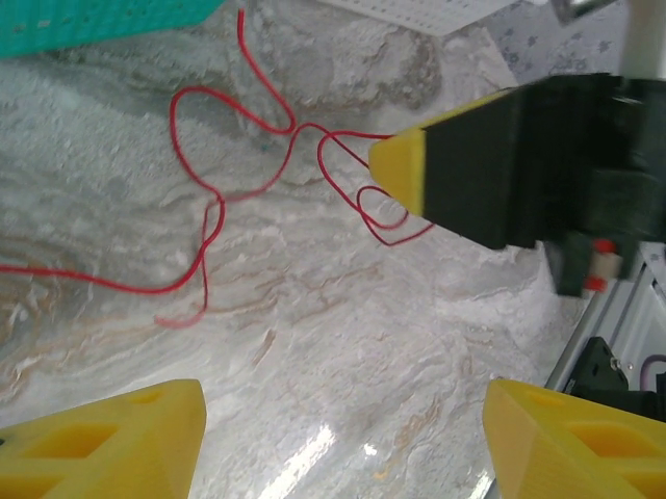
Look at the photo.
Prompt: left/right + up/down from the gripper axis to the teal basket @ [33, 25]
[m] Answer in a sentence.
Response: The alignment correction needed for the teal basket @ [33, 25] in gripper coordinates is 0.14 m to the left and 0.08 m up.

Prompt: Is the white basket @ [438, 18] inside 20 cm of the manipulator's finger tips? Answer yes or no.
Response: No

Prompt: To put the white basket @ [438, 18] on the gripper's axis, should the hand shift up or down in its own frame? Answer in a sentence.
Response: To aim directly at the white basket @ [438, 18], the end effector must shift, in its own frame, up.

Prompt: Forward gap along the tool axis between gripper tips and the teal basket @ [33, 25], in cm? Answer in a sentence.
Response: Ignoring sideways offset, the teal basket @ [33, 25] is ahead of the fingertips along the gripper's pointing direction by 14 cm.

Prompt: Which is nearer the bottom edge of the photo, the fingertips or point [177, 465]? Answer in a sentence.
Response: Point [177, 465] is closer to the bottom edge than the fingertips.

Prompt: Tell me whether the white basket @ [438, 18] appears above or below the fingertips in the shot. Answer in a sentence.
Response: The white basket @ [438, 18] appears above the fingertips in the shot.

